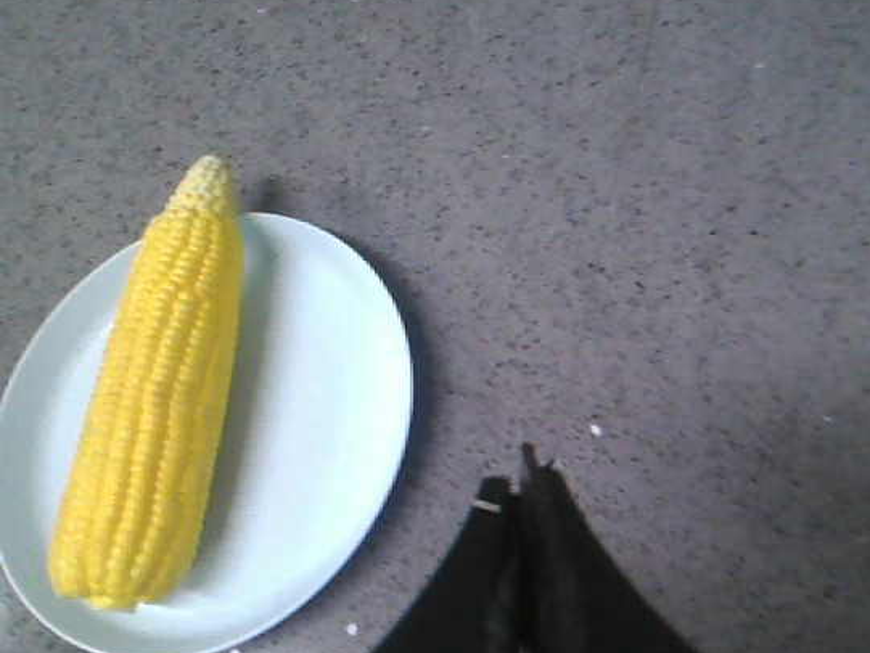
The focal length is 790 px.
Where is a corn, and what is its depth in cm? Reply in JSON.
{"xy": [131, 521], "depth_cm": 28.3}
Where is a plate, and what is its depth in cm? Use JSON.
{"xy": [319, 402], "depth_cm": 33.1}
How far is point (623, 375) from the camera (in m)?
0.31
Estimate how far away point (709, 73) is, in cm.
35.3
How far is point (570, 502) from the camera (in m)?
0.10
